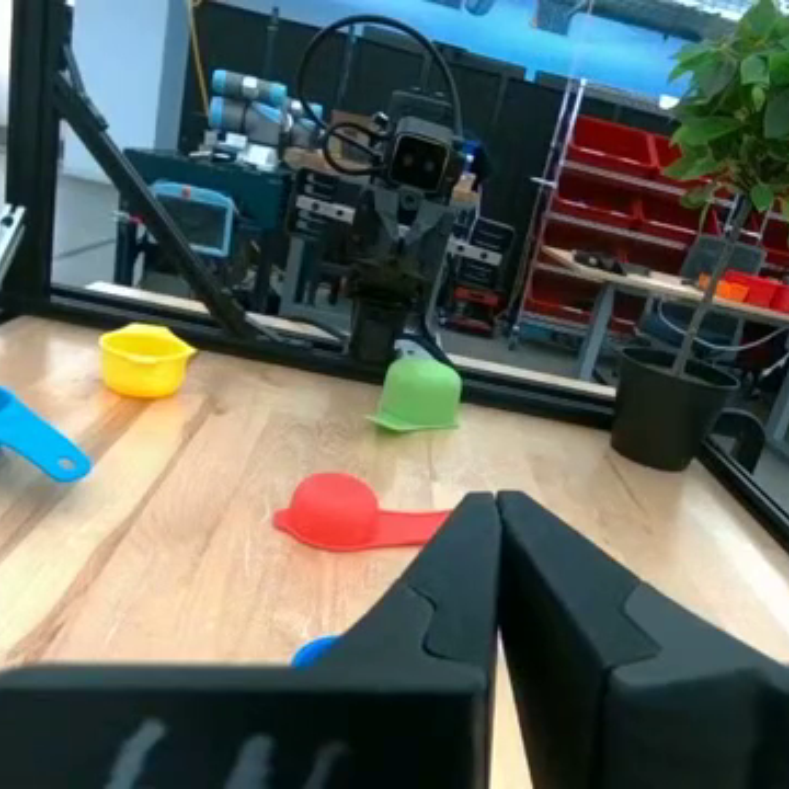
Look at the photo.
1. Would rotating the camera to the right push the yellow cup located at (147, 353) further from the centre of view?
yes
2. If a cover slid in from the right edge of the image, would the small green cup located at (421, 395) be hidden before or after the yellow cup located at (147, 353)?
before
